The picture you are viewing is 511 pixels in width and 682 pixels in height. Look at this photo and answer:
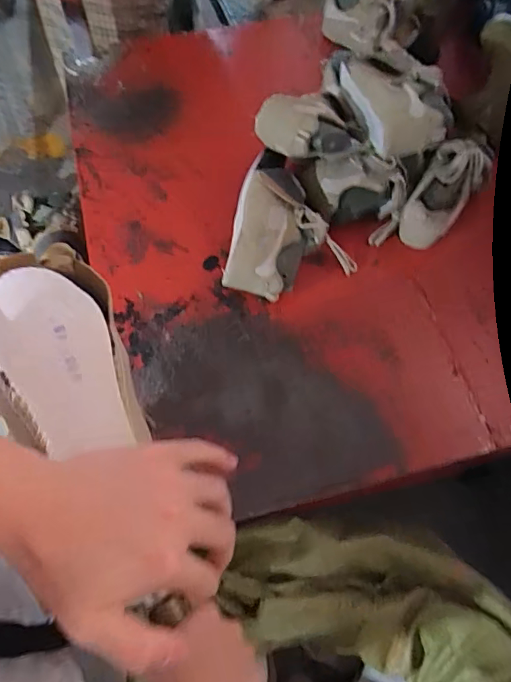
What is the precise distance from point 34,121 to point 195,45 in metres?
1.29

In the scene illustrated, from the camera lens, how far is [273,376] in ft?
2.41

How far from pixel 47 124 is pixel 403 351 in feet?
6.13

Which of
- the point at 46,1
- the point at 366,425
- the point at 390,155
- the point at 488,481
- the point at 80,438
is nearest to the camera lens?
the point at 80,438

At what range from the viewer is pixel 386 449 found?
0.69 meters

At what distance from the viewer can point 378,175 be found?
820mm

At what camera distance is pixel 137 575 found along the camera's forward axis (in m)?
0.27

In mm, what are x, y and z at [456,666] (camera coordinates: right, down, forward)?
(309, 500, 750)

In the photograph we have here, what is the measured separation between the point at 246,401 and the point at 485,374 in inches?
14.17

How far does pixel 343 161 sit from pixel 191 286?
0.32 meters

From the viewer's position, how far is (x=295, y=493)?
0.66 m

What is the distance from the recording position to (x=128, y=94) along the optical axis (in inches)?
40.24

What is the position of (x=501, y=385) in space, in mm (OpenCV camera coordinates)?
(361, 65, 718)

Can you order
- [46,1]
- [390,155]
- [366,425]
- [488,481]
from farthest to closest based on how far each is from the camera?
1. [488,481]
2. [46,1]
3. [390,155]
4. [366,425]

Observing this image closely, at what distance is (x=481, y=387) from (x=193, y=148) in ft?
2.11

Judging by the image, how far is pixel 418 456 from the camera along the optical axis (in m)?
0.69

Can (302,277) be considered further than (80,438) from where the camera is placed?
Yes

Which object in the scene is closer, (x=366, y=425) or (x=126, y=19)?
(x=366, y=425)

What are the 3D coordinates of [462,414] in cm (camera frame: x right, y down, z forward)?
(30.2, 10.8, 71.4)

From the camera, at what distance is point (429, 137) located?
72.3 cm

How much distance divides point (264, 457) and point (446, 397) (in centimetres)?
28.9

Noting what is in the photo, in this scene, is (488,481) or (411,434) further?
(488,481)

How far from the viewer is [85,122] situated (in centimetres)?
96.1
